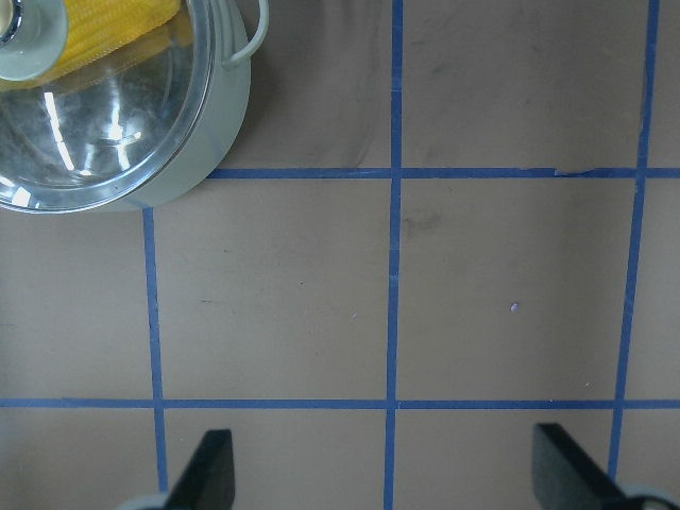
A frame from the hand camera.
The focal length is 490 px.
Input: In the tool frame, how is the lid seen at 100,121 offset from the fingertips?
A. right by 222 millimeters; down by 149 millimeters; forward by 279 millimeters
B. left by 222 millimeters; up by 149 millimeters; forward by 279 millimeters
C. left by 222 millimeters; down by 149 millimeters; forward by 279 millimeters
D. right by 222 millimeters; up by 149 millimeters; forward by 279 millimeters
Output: B.
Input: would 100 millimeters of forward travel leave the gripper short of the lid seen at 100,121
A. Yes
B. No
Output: A.
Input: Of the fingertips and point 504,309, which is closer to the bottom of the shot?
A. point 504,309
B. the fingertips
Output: B.
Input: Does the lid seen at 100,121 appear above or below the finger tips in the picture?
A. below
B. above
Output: B.
